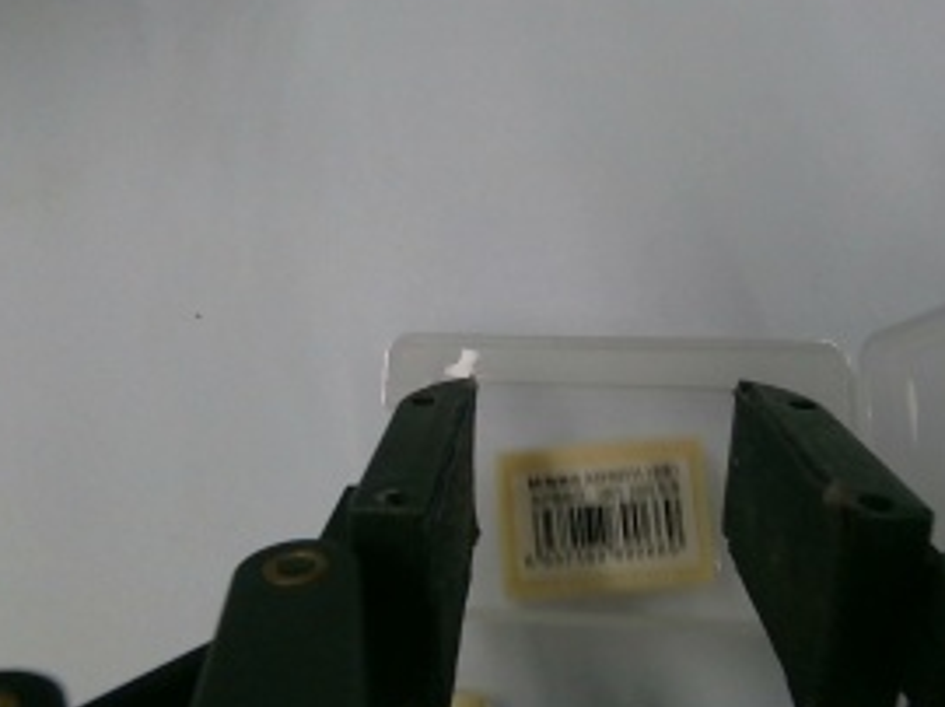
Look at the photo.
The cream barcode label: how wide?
The cream barcode label: about 1.2 inches.
